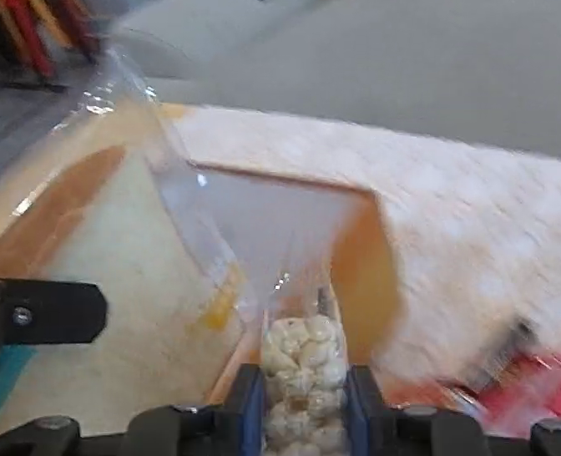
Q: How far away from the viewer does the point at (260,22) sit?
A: 1138 millimetres, roughly.
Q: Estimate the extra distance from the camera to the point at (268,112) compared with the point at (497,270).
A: 371 millimetres more distance.
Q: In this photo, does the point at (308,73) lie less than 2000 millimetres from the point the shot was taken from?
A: yes
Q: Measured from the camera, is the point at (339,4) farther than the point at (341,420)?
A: yes
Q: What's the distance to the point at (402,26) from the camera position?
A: 922 millimetres.
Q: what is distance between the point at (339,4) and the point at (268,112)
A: 348 millimetres
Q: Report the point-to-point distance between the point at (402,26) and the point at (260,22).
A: It's about 321 millimetres.
